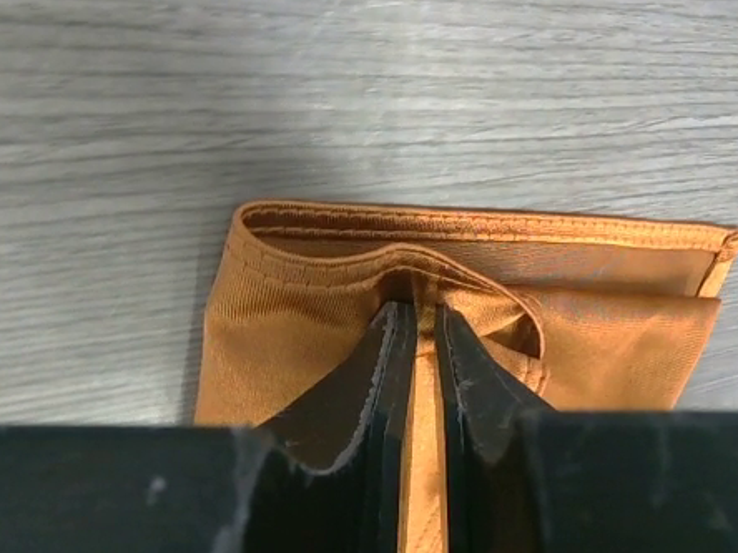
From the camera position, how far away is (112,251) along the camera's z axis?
124mm

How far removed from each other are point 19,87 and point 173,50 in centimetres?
2.3

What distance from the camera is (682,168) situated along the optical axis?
166mm

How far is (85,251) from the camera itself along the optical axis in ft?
0.401

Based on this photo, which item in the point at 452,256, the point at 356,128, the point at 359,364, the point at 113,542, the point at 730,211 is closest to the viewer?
the point at 113,542

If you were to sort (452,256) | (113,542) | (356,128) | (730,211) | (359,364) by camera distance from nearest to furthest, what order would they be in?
(113,542)
(359,364)
(356,128)
(452,256)
(730,211)

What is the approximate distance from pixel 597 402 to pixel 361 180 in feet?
0.382

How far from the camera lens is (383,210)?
0.138m

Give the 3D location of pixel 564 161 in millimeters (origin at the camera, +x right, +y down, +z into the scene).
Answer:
(46, -27, 150)

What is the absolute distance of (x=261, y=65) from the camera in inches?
4.49

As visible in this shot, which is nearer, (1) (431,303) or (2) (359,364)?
(2) (359,364)

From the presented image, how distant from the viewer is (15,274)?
12.0 centimetres

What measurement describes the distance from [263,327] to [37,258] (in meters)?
0.044

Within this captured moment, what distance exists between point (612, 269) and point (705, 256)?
0.037m

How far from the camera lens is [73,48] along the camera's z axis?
0.339 ft

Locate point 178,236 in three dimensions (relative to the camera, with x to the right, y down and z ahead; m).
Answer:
(-0.036, -0.008, 0.127)

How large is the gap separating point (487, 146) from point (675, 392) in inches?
5.02

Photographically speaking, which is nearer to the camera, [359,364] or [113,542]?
[113,542]

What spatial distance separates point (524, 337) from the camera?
0.172 meters

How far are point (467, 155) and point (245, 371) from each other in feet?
0.218

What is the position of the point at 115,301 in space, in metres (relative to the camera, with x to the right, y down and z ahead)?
(-0.048, 0.005, 0.130)

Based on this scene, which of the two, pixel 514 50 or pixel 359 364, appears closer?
pixel 359 364

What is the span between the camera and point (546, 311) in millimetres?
170
